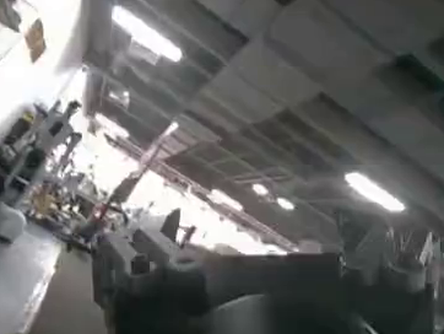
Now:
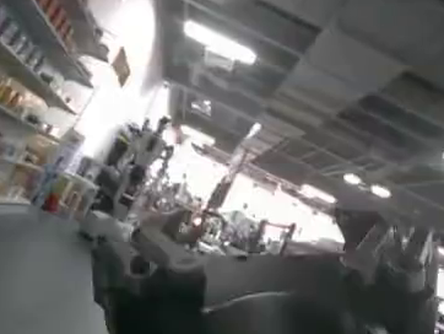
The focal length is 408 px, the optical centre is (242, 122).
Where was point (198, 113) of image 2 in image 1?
[115, 103]
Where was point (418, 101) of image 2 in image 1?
[329, 123]
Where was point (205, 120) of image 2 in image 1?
[122, 112]
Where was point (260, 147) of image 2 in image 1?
[175, 147]
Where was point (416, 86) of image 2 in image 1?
[329, 109]
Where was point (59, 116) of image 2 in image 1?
out of view
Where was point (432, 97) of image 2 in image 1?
[341, 121]
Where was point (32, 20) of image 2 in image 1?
out of view
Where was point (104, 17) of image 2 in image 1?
out of view
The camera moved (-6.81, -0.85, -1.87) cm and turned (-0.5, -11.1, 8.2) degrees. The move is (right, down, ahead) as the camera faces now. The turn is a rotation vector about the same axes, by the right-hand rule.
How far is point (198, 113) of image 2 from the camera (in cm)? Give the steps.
Match in image 1: (115, 103)
Lens distortion: small
With the camera's turn undone = (115, 103) rotated by (0.5, 11.1, -8.2) degrees = (196, 112)
Shift in x = 196 - 198 = -2 px, too small to triangulate
Depth ~ 1066.3 cm
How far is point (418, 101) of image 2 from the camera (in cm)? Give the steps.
Match in image 1: (329, 123)
Lens distortion: small
With the camera's turn undone = (329, 123) rotated by (0.5, 11.1, -8.2) degrees = (415, 100)
Shift in x = 415 - 418 = -3 px, too small to triangulate
Depth ~ 603.0 cm
